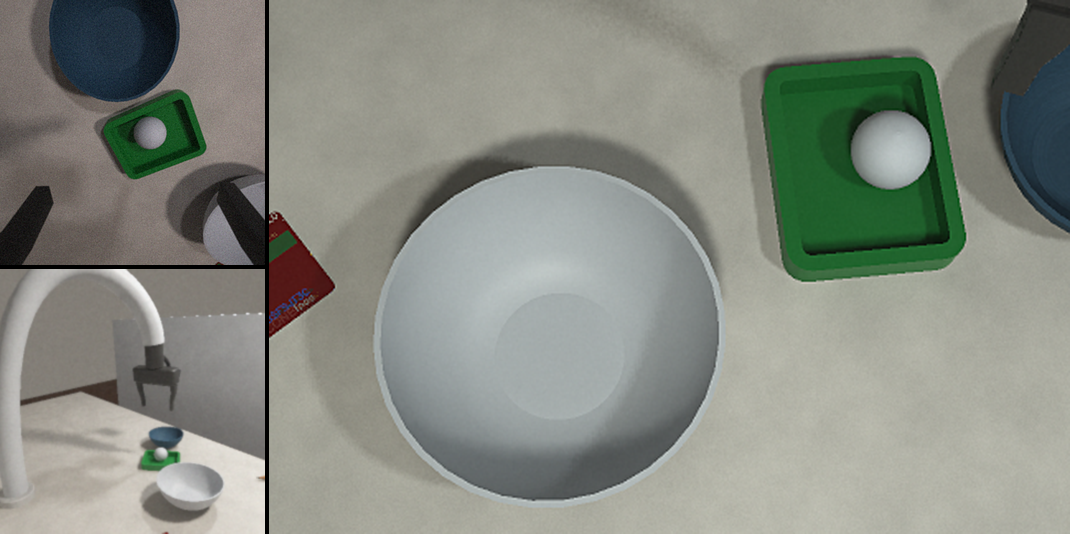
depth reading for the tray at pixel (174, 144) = 27 centimetres.
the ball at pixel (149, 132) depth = 22 centimetres.
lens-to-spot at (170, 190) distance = 30 centimetres.
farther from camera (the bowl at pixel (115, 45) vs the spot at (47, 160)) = The spot at (47, 160).
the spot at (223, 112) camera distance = 26 centimetres.
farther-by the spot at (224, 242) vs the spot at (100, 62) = 8 centimetres.
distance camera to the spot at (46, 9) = 21 centimetres.
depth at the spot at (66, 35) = 20 centimetres.
